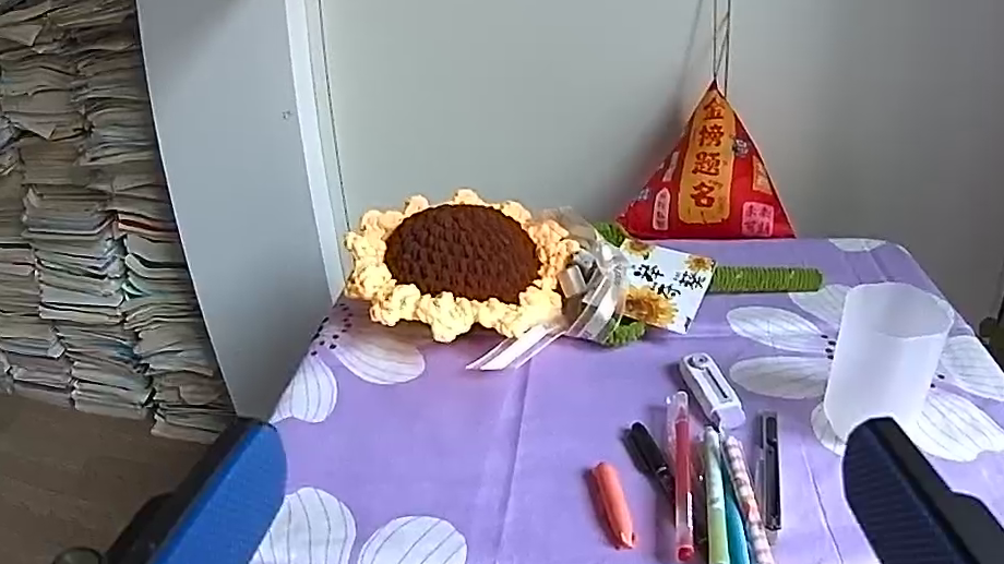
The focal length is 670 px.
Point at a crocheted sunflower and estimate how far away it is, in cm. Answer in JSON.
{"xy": [457, 265], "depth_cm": 52.6}
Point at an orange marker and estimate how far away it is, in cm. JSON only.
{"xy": [609, 492], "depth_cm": 37.9}
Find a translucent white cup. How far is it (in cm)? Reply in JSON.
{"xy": [911, 345], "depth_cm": 37.5}
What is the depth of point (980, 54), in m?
0.796
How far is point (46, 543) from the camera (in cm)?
82.5
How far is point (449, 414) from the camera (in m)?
0.457
